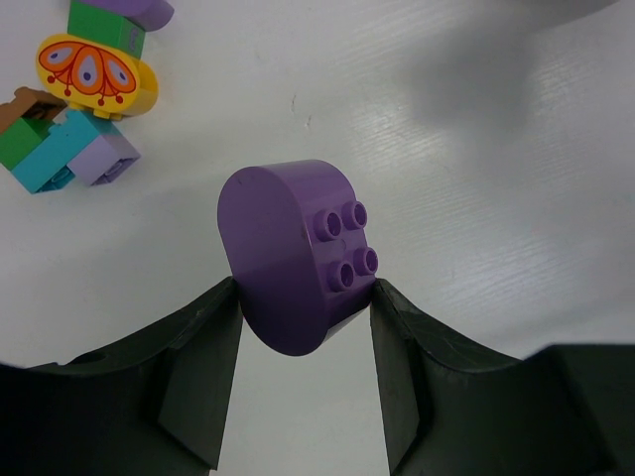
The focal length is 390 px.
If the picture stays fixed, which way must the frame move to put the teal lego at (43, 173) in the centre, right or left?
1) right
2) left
2
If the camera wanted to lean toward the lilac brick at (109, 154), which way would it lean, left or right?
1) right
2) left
2
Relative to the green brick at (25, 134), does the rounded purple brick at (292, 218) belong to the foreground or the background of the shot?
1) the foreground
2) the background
1
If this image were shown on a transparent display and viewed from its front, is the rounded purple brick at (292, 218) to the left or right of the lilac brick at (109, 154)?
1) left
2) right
2
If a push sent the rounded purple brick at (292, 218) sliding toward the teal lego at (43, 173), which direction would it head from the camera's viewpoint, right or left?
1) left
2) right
1
